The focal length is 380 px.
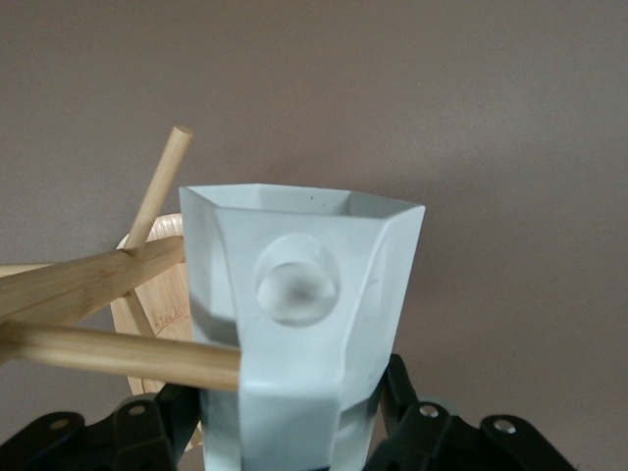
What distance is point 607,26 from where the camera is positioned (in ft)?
1.285

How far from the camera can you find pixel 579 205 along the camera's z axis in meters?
0.402

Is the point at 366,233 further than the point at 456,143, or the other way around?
the point at 456,143

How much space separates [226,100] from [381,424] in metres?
0.292

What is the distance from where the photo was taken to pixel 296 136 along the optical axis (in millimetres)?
356

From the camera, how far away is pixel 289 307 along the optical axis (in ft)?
0.334

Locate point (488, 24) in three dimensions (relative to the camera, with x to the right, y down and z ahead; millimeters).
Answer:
(170, -214, 374)

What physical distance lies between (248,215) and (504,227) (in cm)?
36.4

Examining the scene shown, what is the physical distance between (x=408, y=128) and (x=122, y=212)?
0.916ft

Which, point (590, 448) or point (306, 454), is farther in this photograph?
point (590, 448)

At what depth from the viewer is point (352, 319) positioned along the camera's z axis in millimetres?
103

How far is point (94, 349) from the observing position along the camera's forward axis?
94 millimetres

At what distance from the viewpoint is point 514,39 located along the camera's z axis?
0.379 m

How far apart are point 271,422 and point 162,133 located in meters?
0.305

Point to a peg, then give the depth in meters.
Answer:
(118, 351), 0.094 meters

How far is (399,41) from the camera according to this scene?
0.364 metres

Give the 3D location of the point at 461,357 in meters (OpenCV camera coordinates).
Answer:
(0.151, 0.123, 0.394)

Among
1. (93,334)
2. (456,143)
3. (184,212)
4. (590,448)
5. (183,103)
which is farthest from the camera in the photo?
(590,448)
